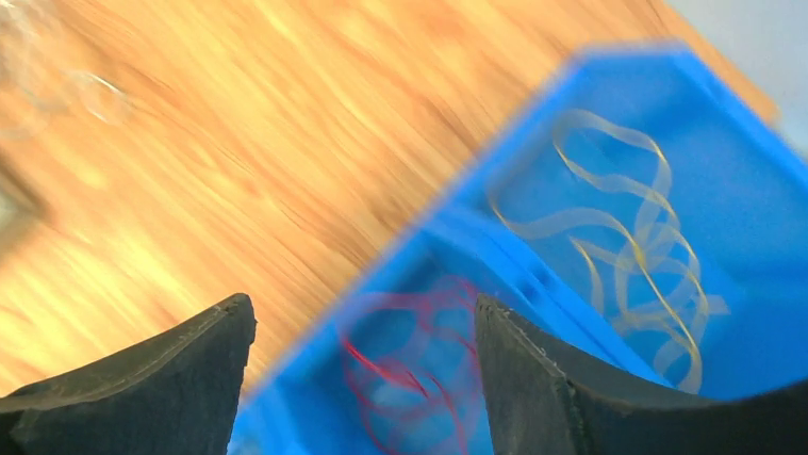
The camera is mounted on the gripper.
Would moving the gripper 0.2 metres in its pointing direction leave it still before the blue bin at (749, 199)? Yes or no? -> no
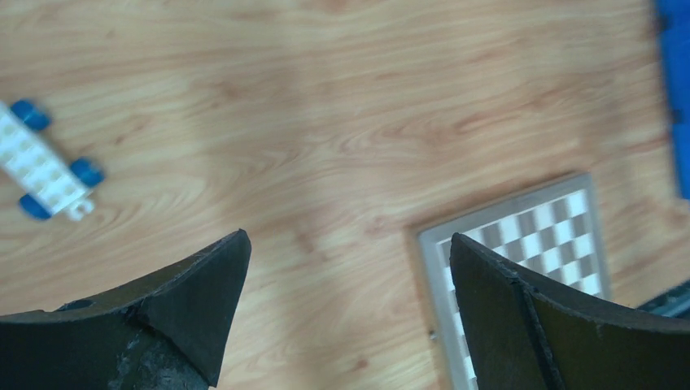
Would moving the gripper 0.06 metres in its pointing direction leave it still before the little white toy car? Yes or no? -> yes
